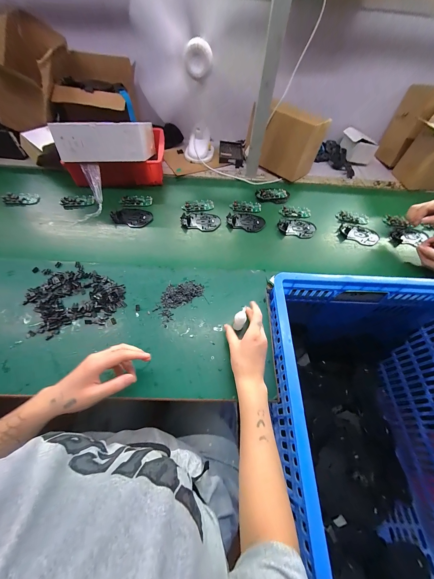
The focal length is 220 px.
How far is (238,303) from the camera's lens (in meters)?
0.505

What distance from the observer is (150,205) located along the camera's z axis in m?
0.677

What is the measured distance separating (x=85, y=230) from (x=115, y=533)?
640 mm

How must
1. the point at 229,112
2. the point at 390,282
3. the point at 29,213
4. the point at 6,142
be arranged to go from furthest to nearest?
the point at 229,112 → the point at 6,142 → the point at 29,213 → the point at 390,282

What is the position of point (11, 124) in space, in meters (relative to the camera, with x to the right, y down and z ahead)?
(-0.708, -0.568, 0.741)

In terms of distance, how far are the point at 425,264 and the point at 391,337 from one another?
0.275 m

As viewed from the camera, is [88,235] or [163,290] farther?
[88,235]

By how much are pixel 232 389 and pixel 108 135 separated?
26.53 inches

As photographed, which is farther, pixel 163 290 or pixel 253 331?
pixel 163 290

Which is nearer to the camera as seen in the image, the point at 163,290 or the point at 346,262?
the point at 163,290

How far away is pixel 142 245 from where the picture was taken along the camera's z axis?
60.0cm

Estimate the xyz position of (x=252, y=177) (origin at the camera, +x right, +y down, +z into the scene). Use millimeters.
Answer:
(128, -402, 773)

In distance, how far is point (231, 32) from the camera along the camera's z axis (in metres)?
0.668

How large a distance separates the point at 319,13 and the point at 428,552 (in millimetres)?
1378

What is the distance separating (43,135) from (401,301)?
42.17 inches

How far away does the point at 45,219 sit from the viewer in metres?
0.610

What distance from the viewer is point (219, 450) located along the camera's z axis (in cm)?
47.0

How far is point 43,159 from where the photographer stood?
2.307 ft

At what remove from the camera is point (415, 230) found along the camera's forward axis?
2.259 feet

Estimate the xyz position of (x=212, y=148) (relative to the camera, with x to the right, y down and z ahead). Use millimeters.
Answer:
(-16, -563, 863)

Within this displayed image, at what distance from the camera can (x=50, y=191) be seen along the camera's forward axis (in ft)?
2.238

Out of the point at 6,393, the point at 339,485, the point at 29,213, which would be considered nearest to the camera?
the point at 6,393

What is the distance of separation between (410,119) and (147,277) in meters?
1.057
